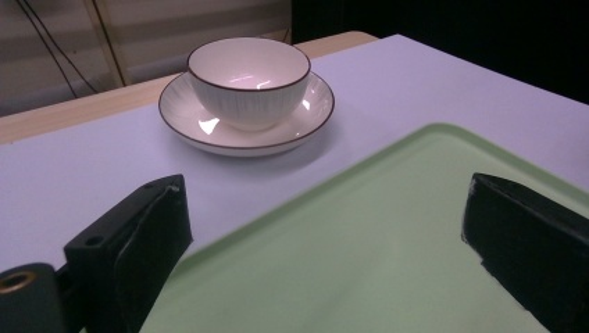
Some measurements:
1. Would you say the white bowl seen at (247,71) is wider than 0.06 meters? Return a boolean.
true
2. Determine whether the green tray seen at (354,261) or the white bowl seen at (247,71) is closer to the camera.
green tray
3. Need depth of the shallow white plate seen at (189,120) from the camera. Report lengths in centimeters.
31.9
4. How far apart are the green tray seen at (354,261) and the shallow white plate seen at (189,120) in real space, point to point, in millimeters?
220
